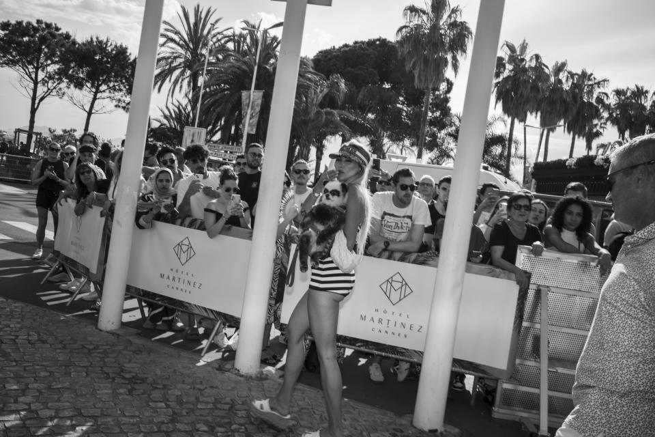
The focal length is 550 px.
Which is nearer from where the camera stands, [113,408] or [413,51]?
[113,408]

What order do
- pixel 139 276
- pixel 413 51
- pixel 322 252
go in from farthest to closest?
pixel 413 51 → pixel 139 276 → pixel 322 252

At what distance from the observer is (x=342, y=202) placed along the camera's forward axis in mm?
3666

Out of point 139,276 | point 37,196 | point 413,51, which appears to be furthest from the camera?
point 413,51

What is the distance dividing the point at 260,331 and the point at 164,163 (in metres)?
3.70

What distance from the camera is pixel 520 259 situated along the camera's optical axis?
4801mm

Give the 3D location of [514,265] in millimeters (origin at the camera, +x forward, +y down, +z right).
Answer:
(5121, 435, 1735)

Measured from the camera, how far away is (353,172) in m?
3.66

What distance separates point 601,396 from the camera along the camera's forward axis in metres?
1.55

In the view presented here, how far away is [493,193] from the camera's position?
682 cm

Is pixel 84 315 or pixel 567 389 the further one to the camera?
pixel 84 315

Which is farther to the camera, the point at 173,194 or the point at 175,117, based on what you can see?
the point at 175,117

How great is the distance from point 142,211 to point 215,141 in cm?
3080

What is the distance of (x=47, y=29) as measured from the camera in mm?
46281

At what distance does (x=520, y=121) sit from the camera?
40.2 meters

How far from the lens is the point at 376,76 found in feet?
162

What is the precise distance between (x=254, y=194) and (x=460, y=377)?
10.4ft

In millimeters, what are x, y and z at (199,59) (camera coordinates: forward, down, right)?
(39000, -11280, -9058)

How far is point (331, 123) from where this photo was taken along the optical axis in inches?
1444

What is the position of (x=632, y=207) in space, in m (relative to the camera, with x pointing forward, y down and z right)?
(1.68, -0.03, 0.93)

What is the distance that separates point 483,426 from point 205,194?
369 cm

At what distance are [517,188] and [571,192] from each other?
927 centimetres

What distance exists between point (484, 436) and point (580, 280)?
5.19ft
